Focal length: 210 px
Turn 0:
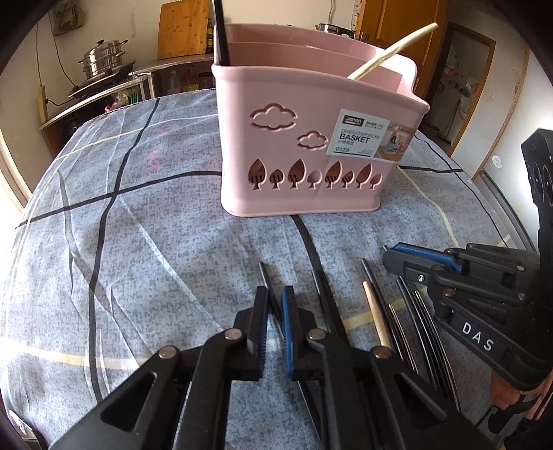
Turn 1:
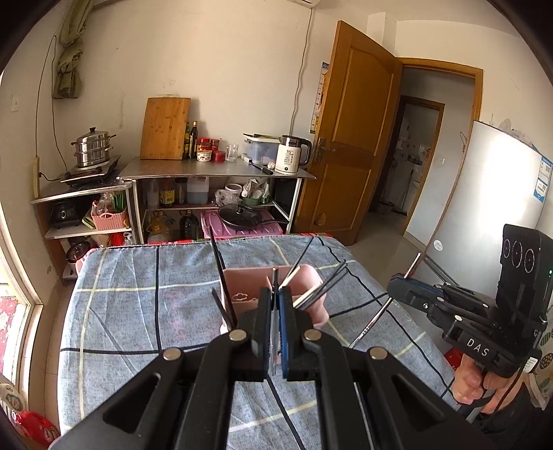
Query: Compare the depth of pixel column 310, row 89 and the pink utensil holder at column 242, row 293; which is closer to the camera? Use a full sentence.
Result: Comparing how far pixel column 310, row 89 and the pink utensil holder at column 242, row 293 are from the camera, the nearer is the pink utensil holder at column 242, row 293.
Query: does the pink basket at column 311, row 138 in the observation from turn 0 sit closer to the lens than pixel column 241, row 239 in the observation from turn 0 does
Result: Yes
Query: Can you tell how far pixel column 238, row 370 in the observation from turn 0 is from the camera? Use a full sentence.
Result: The camera sees pixel column 238, row 370 in the observation from turn 0 at a depth of 6.6 cm.
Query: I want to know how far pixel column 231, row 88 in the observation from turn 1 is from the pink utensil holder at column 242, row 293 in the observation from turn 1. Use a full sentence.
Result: The distance separating pixel column 231, row 88 in the observation from turn 1 and the pink utensil holder at column 242, row 293 in the observation from turn 1 is roughly 146.1 cm.
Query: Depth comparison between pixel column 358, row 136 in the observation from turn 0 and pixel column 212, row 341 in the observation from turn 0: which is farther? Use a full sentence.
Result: Of pixel column 358, row 136 in the observation from turn 0 and pixel column 212, row 341 in the observation from turn 0, the more remote from the camera is pixel column 358, row 136 in the observation from turn 0.
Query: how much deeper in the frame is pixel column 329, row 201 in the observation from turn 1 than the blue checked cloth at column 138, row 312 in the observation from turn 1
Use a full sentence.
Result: Measured from the camera, pixel column 329, row 201 in the observation from turn 1 sits behind the blue checked cloth at column 138, row 312 in the observation from turn 1 by 132.6 cm.
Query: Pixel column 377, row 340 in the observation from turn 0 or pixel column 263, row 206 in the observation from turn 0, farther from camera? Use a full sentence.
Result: Of the pair pixel column 377, row 340 in the observation from turn 0 and pixel column 263, row 206 in the observation from turn 0, the one farther out is pixel column 263, row 206 in the observation from turn 0.
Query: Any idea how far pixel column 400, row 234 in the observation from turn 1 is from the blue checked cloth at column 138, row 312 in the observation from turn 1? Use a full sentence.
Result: The estimated distance from the blue checked cloth at column 138, row 312 in the observation from turn 1 to pixel column 400, row 234 in the observation from turn 1 is 315.6 cm.
